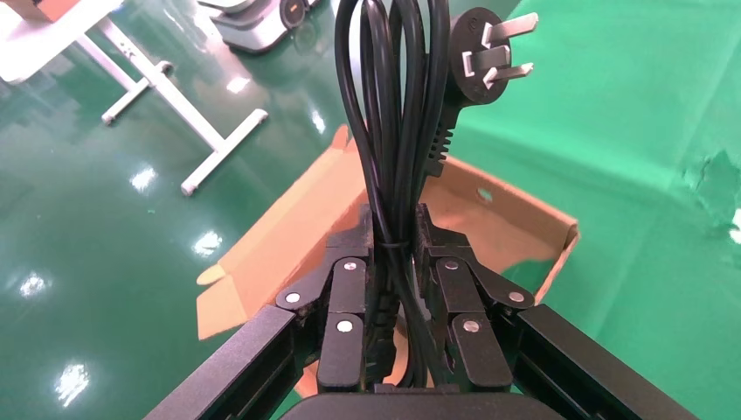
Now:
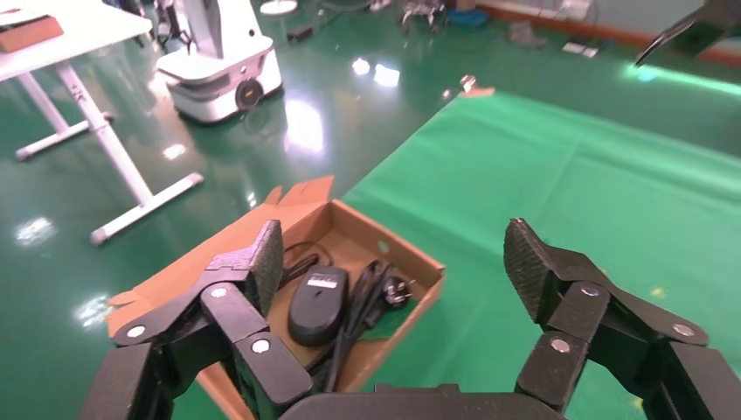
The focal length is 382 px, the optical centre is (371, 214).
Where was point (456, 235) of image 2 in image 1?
[581, 164]
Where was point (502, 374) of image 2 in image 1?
[671, 354]
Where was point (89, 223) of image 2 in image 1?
[178, 175]
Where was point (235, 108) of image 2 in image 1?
[283, 28]
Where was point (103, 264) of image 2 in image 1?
[198, 214]
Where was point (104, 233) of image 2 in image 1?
[191, 183]
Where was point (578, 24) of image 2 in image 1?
out of view
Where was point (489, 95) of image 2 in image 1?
out of view
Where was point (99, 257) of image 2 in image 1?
[194, 206]
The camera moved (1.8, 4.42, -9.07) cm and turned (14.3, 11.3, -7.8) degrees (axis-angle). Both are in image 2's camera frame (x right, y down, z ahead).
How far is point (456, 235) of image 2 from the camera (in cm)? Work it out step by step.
Same point in image 1: (581, 164)
Lens distortion: small
Corrected for the turn = (581, 164) rotated by (-14.3, -11.3, 7.8) degrees = (491, 282)
Disparity in y = 282 - 235 = 47 px
Pixels from centre = 282 - 214 = 68 px
Depth = (focal length × move down - pixels from centre × move ahead) / disparity = (382 × 4.42 - 68 × (-9.07)) / 47 = (1688.44 - (-616.76)) / 47 = 2305.2 / 47 = 49.0 cm
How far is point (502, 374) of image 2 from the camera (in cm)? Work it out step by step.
Same point in image 1: (671, 354)
Lens distortion: small
Corrected for the turn = (671, 354) rotated by (-14.3, -11.3, 7.8) degrees = (568, 486)
Disparity in y = 486 - 374 = 112 px
Pixels from centre = 486 - 214 = 272 px
Depth = (focal length × move down - pixels from centre × move ahead) / disparity = (382 × 4.42 - 272 × (-9.07)) / 112 = (1688.44 - (-2467.04)) / 112 = 4155.48 / 112 = 37.1 cm
